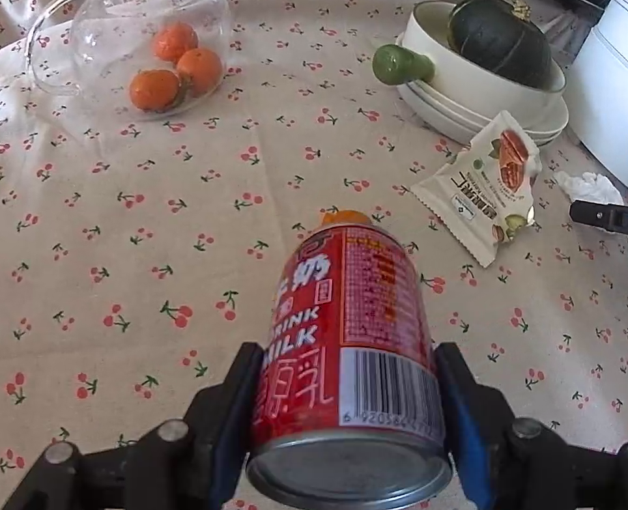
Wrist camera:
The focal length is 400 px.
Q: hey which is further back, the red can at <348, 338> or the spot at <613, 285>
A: The spot at <613, 285>.
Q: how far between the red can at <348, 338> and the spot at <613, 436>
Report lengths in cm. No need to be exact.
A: 23 centimeters.
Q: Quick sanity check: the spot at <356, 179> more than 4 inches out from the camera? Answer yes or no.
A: Yes.
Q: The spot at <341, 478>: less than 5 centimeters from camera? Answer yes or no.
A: No.
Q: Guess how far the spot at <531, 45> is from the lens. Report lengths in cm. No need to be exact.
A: 26 centimeters.
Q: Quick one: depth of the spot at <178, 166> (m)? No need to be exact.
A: 0.26 meters.
